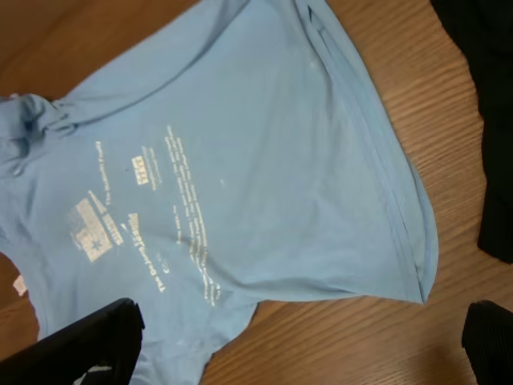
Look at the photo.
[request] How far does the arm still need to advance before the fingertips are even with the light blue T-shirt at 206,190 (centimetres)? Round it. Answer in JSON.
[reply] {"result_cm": 35}
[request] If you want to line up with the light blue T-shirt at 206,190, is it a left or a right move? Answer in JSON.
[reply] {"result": "left"}
